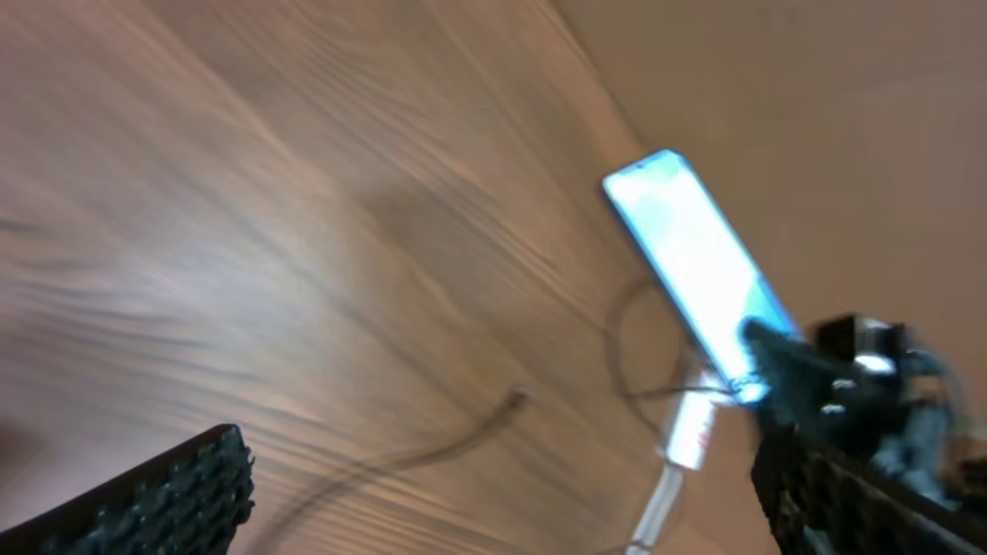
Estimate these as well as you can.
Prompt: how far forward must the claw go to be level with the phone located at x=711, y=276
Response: About 20.1 cm along the axis.

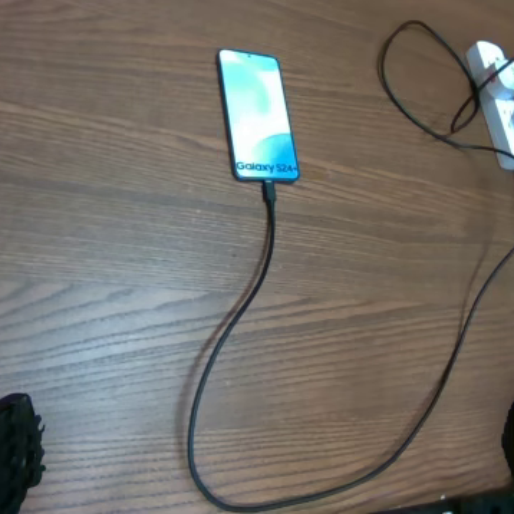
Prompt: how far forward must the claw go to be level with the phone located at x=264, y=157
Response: About 41.6 cm along the axis.

